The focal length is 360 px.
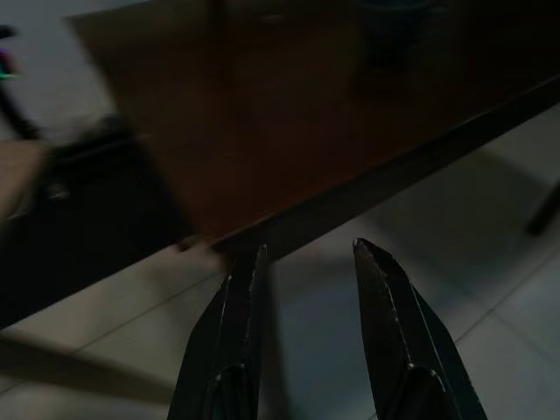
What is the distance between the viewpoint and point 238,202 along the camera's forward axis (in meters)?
0.261

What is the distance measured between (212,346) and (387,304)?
0.039m

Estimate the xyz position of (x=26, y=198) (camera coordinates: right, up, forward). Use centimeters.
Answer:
(-20.0, 0.7, 27.9)

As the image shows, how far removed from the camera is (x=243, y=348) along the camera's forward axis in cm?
6.9

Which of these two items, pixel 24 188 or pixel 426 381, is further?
pixel 24 188

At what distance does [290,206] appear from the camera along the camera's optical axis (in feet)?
0.836

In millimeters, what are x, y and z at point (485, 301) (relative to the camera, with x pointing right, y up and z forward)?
(501, -235, 889)

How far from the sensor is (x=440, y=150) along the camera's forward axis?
314mm

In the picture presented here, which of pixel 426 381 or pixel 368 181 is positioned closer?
pixel 426 381

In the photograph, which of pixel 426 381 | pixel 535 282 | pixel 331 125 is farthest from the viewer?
pixel 535 282

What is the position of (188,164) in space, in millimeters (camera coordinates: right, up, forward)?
(-79, 36, 298)

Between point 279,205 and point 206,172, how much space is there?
72 millimetres

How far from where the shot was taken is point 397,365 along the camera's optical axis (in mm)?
71

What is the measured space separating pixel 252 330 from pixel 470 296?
97.6 cm

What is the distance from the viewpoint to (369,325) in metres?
0.089

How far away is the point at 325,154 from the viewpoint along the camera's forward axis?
0.293 m

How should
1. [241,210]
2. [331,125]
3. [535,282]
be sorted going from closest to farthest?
1. [241,210]
2. [331,125]
3. [535,282]

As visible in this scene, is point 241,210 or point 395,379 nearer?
point 395,379

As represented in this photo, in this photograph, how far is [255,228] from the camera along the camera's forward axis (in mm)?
250

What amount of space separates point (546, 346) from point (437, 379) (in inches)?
38.32

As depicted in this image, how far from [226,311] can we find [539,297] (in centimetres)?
105.7

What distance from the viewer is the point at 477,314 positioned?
86.5cm

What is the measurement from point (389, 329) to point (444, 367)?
0.013 m
